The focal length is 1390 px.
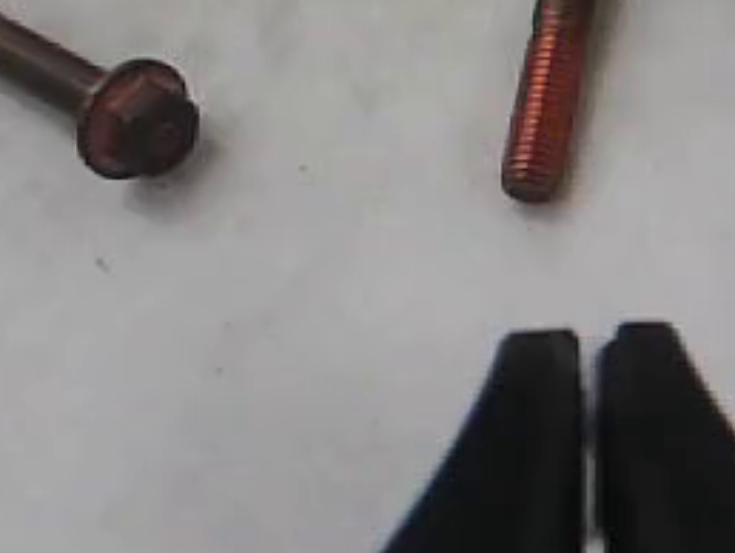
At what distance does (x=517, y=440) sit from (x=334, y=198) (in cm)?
13.0

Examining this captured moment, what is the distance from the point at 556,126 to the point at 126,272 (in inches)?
2.89

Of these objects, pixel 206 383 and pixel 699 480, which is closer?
pixel 699 480

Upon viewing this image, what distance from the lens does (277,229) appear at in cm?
23.1

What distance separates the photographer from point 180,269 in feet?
0.767

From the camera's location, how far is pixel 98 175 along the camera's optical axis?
24.8cm

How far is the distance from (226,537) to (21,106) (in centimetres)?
9.3

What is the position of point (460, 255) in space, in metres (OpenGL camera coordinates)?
(0.014, 0.003, -0.219)

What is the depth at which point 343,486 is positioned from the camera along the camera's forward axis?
0.684 feet

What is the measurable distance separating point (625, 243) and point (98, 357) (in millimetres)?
84

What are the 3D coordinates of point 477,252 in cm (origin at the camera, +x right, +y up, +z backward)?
(1.7, 0.4, -21.8)

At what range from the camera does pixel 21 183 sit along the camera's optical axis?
0.252 m

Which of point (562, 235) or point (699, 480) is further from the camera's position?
point (562, 235)

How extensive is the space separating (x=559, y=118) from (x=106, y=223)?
7.8cm

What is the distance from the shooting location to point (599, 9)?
0.232 meters

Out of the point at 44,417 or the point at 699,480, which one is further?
the point at 44,417

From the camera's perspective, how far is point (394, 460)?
0.207 metres

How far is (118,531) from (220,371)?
26 millimetres

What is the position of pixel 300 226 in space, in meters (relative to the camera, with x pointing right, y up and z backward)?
(-0.011, 0.008, -0.230)

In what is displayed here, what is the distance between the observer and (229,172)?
0.786 feet

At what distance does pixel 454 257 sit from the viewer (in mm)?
219
